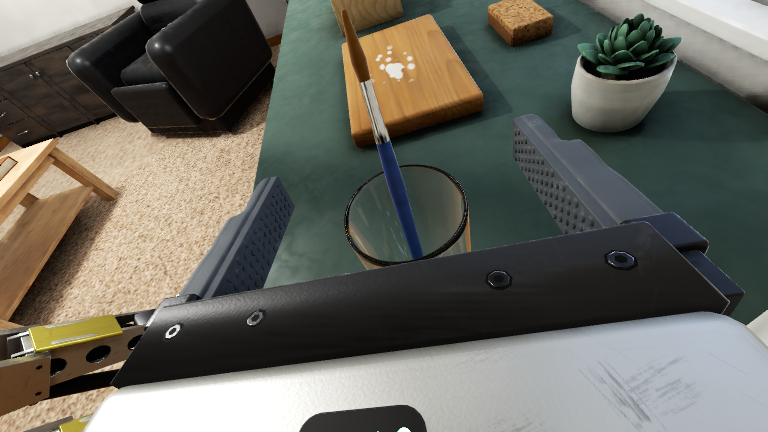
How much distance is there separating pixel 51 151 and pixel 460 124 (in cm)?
231.0

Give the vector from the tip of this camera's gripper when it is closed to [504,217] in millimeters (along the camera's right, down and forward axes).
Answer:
(117, 25, 164)

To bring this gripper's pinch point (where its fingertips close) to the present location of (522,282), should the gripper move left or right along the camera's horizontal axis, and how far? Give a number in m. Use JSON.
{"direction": "right", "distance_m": 0.021}

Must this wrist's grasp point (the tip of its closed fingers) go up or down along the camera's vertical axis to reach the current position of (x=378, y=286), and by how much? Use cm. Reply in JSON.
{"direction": "down", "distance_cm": 3.8}

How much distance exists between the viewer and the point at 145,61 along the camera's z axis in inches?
79.08

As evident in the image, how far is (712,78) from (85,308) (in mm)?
2179

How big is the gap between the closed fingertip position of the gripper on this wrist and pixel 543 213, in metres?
0.218

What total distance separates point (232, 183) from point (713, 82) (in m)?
1.874

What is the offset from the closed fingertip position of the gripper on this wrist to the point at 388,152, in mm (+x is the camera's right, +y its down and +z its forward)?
(-2, -9, 12)

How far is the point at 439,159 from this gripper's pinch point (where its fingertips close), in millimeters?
250

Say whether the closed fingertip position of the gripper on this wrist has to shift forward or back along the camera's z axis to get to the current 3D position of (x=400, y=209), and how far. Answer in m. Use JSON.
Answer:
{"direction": "forward", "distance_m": 0.029}

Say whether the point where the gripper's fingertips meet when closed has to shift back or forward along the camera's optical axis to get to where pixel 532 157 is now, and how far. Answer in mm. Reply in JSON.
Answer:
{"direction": "back", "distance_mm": 33}

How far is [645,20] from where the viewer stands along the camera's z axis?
0.952 ft

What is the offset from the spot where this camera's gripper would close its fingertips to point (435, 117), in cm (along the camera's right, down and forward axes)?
(6.4, -10.7, 26.6)

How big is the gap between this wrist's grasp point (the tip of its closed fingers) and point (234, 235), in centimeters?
7.5

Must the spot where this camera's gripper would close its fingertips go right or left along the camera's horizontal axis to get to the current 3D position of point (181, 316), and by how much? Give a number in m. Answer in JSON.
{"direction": "left", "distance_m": 0.052}

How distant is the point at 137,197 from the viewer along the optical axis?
1.940 m

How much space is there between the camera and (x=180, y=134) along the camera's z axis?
2313mm

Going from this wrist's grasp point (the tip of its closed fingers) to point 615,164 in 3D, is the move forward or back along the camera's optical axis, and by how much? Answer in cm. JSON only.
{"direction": "forward", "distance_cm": 16.8}

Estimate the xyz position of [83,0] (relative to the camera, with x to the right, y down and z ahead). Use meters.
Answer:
(-2.388, -1.712, 2.492)
